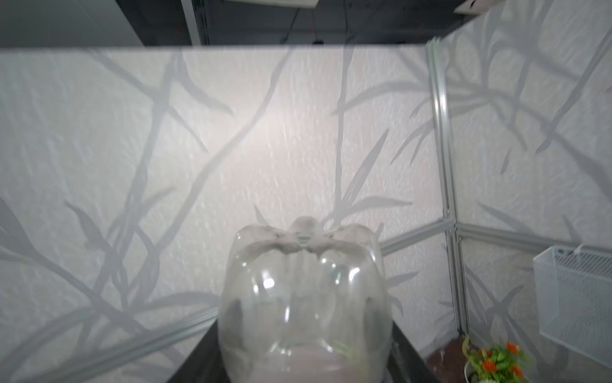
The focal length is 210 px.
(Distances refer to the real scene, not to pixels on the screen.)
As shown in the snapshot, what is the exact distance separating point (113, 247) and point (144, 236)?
0.056 meters

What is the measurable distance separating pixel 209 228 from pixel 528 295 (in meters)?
0.877

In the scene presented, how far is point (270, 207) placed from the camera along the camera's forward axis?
545 millimetres

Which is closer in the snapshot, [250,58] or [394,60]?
[250,58]

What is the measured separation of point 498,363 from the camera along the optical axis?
0.479 meters

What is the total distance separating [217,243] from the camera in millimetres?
505

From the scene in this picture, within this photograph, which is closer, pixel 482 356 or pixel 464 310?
pixel 482 356

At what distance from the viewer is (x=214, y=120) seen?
486 mm

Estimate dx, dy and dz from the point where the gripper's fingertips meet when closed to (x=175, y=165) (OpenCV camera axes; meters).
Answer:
(-0.280, -0.103, 0.371)

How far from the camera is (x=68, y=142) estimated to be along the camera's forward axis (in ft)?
1.314

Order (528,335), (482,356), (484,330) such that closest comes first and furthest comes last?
1. (482,356)
2. (528,335)
3. (484,330)

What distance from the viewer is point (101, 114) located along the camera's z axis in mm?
415

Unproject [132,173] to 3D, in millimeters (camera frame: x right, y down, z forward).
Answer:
(-353, -34, 438)

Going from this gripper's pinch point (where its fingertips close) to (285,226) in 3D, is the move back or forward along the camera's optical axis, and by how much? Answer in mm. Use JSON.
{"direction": "forward", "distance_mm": 468}

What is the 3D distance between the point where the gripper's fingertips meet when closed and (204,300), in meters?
0.505

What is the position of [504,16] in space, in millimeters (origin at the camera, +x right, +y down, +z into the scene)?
(497, -404, 533)

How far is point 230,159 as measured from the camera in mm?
505

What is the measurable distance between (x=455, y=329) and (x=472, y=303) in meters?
0.122

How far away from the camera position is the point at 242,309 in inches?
2.94

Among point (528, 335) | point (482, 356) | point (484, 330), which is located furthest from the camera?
point (484, 330)

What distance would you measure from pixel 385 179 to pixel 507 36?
0.438m

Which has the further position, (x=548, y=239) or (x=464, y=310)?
(x=464, y=310)

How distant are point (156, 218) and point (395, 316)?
74.2cm

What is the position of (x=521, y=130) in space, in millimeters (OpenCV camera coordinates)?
(554, -145, 547)

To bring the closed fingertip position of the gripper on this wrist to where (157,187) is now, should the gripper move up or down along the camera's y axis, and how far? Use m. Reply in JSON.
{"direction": "up", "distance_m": 0.057}

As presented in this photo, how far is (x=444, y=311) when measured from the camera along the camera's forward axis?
0.782m

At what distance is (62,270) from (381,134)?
0.794 metres
